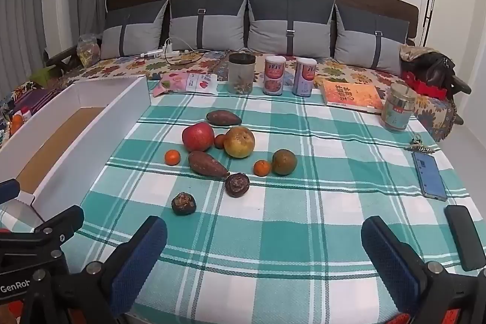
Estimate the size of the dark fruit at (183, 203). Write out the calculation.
Actual size ≈ 3.7 cm
Edge pixels: (179, 192), (187, 214)
Size in pixels = √((187 - 179)² + (214 - 192)²) = 23 px
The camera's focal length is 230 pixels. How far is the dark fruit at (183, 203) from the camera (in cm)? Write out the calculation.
Distance from the camera = focal length · actual size / size in pixels = 230 · 3.7 / 23 = 37.0 cm
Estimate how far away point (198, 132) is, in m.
0.448
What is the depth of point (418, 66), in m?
1.185
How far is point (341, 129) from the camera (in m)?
0.587
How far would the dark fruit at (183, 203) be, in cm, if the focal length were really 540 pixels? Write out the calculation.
Distance from the camera = focal length · actual size / size in pixels = 540 · 3.7 / 23 = 86.9 cm
